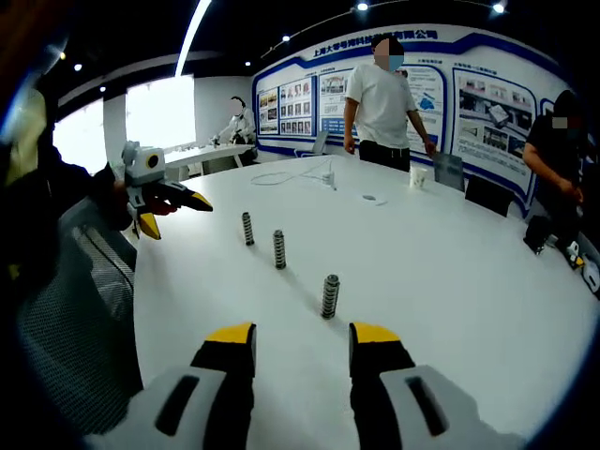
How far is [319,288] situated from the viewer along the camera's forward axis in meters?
0.251

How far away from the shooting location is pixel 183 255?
30.6cm

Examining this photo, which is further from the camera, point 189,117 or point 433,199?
point 189,117

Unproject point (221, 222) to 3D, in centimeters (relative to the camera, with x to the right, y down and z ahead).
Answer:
(-18.2, -1.9, 41.4)

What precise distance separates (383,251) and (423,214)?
25.1cm

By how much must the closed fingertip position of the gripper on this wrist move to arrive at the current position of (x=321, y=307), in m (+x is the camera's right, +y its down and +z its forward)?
(0.017, 0.029, 0.098)

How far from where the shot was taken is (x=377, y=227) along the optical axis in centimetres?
39.7

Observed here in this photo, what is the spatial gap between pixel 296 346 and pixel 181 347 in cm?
12.9

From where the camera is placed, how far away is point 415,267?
0.281 metres

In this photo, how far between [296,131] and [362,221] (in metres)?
3.411

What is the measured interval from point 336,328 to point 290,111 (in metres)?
3.891

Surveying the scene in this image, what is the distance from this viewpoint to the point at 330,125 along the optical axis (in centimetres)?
265.6

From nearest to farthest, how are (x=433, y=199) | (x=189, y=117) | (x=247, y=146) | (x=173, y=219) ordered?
(x=173, y=219), (x=433, y=199), (x=247, y=146), (x=189, y=117)

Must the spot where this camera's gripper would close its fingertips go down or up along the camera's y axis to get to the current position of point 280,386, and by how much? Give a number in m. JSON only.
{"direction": "down", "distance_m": 0.079}

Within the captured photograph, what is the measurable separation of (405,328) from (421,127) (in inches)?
55.69

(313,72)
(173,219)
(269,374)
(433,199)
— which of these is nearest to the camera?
(269,374)

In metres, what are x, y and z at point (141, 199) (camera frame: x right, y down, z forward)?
(-0.257, -0.051, 0.232)

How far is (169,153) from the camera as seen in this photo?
3230 millimetres

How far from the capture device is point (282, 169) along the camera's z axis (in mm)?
875

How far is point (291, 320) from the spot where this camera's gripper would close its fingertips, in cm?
9.3

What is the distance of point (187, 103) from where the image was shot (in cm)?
320.3

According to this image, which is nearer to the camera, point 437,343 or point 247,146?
point 437,343

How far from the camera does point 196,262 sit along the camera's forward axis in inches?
11.42

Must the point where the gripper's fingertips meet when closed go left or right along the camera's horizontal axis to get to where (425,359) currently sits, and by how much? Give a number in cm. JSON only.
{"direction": "right", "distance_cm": 12.5}

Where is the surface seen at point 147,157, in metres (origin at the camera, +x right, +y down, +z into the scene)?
(-0.257, -0.122, 0.233)

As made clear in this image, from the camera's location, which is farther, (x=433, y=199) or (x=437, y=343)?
(x=433, y=199)

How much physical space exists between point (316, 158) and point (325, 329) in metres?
1.091
